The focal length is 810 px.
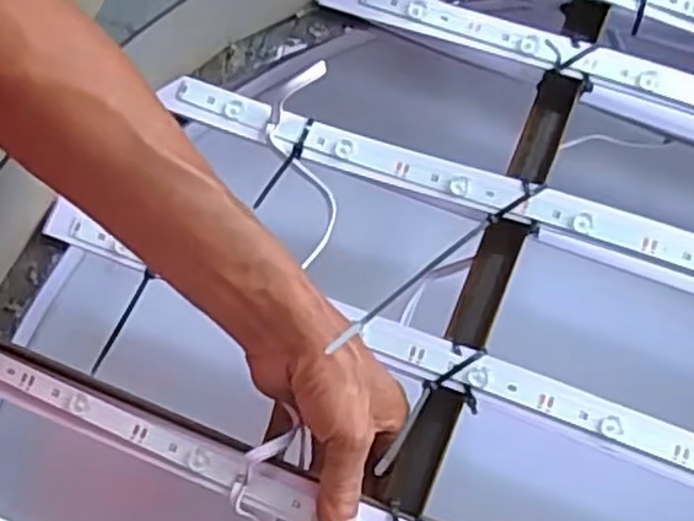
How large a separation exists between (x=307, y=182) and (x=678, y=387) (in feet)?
0.979

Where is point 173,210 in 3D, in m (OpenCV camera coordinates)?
(-0.085, -0.024, 0.396)

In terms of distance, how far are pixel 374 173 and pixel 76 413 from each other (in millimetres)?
229

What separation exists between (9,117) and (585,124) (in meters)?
0.364

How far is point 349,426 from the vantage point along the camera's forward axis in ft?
1.373

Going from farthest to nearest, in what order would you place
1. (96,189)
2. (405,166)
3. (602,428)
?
(405,166) → (602,428) → (96,189)

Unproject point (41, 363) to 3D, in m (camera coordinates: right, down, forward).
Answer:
(-0.181, 0.061, 0.479)

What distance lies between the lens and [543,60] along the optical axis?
1.700ft

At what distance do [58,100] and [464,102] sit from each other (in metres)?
0.354

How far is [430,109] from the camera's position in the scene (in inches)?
25.59

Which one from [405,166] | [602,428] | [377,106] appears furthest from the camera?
[377,106]

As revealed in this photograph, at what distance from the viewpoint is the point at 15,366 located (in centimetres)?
47.4

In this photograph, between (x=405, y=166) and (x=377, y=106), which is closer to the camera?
(x=405, y=166)

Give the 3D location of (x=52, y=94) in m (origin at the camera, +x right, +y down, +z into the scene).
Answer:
(-0.133, -0.075, 0.363)

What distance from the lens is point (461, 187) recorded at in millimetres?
497

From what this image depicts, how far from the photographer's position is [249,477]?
45.1 cm

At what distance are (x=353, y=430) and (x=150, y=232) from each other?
145 millimetres

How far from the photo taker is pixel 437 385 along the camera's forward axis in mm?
465

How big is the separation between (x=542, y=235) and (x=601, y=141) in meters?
0.121

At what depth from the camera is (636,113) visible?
0.524 m

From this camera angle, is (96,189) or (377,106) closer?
(96,189)

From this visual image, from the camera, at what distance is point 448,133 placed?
2.173 ft
